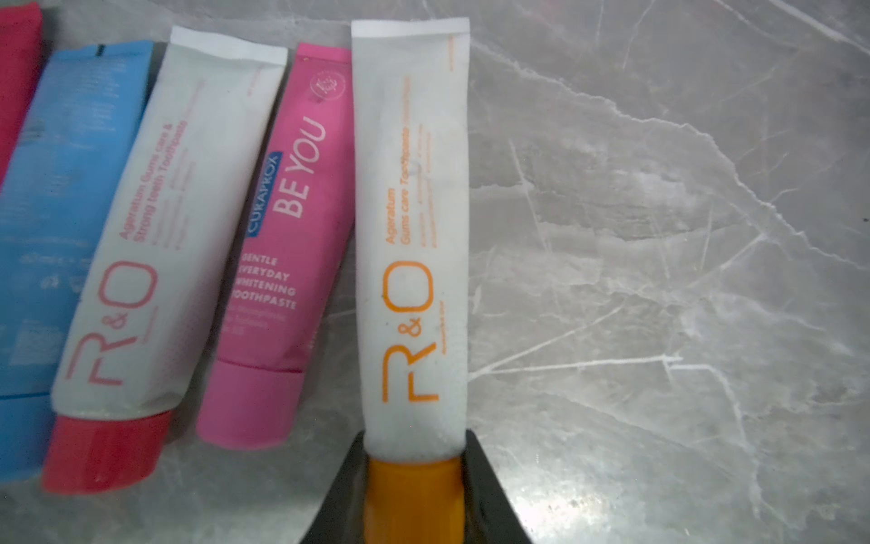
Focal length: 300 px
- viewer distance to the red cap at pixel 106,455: 9 centimetres
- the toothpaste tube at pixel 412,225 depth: 9 centimetres
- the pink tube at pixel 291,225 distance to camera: 11 centimetres
